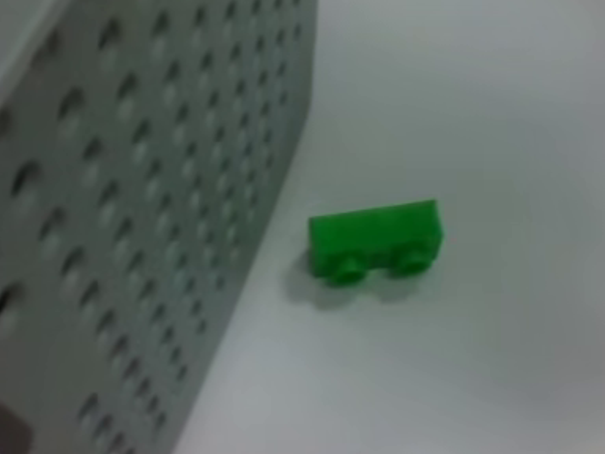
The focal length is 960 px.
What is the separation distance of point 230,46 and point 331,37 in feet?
0.403

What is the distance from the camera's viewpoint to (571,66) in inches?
10.53

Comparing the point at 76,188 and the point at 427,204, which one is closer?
the point at 76,188

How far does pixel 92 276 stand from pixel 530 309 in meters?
0.137

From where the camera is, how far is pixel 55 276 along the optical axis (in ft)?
0.377

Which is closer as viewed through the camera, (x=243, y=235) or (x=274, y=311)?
(x=243, y=235)

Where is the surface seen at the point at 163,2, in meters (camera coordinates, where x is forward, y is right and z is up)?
(0.121, -0.018, 0.028)

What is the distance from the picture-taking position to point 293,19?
193 millimetres

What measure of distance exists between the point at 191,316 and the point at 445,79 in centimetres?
11.9

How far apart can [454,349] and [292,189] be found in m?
0.059

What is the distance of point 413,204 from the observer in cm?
23.1

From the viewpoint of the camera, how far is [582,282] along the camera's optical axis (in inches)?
9.37

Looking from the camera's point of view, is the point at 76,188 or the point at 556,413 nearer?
the point at 76,188

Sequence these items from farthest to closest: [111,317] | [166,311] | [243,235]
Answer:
[243,235]
[166,311]
[111,317]

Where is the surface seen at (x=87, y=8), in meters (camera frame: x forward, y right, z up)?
(0.101, -0.023, 0.023)

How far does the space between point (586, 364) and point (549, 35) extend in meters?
0.097

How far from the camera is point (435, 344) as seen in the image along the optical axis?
231 mm

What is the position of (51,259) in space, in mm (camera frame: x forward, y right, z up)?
(113, -30, -4)

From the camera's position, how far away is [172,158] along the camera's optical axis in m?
0.142

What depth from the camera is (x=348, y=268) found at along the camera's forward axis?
0.746 ft

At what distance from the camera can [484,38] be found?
27.2 cm

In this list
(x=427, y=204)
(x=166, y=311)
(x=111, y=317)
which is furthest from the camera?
(x=427, y=204)
